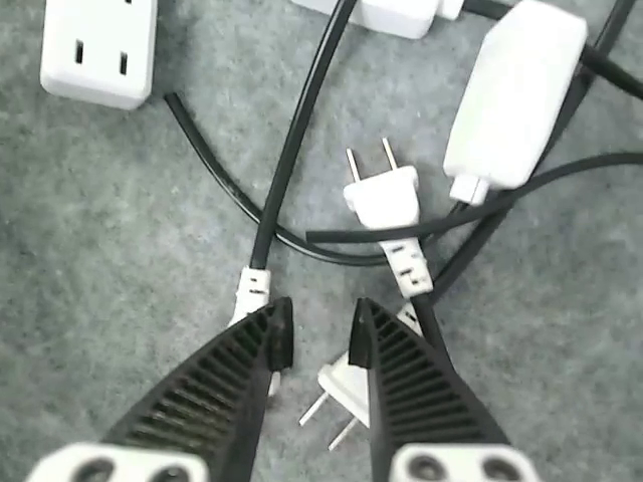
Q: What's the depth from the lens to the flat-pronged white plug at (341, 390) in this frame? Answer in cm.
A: Approx. 14cm.
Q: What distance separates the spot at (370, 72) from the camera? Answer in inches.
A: Approx. 6in.
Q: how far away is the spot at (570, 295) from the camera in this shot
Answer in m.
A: Approx. 0.15m.
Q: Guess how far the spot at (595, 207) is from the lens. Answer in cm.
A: Approx. 15cm.
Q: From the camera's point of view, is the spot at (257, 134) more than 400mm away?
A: No.
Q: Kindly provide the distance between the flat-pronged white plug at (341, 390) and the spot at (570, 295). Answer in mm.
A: Approx. 83mm.
